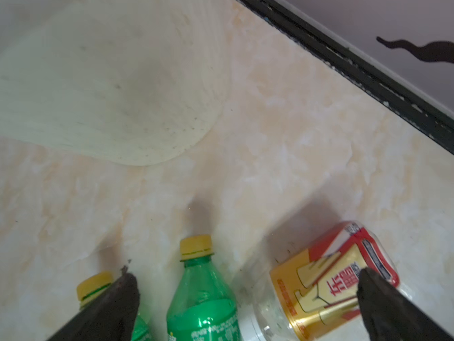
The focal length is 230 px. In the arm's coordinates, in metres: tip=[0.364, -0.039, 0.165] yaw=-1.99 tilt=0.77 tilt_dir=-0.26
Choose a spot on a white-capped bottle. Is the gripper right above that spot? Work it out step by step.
White-capped bottle: at (325, 297)
Where the gripper would land: (267, 248)
Gap right in the picture: about 0.047 m
Gap up in the picture: about -0.029 m
Picture right, in the arm's axes = (cos(yaw), sin(yaw)) = (cos(-1.99), sin(-1.99)) = (-0.407, -0.913)
Picture up, in the arm's axes = (-sin(yaw), cos(yaw)) = (0.913, -0.407)
Move = gap right * picture right + gap up * picture up = 0.047 * (-0.407, -0.913) + (-0.029) * (0.913, -0.407) = (-0.046, -0.031) m
Goal = tip + move = (0.364, -0.039) + (-0.046, -0.031) = (0.318, -0.070) m
Length of the move = sqrt((-0.046)^2 + (-0.031)^2) = 0.055 m
Lined up (within 0.02 m)? 0.055 >= 0.02, so no
